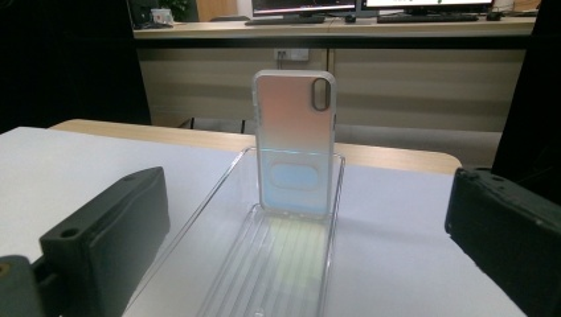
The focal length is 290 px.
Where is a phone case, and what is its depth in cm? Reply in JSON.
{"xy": [293, 93], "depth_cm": 24.7}
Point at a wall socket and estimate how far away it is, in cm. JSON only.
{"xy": [287, 54], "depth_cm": 137.4}
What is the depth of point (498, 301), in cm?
21.2
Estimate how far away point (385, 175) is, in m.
0.360
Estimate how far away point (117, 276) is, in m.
0.064
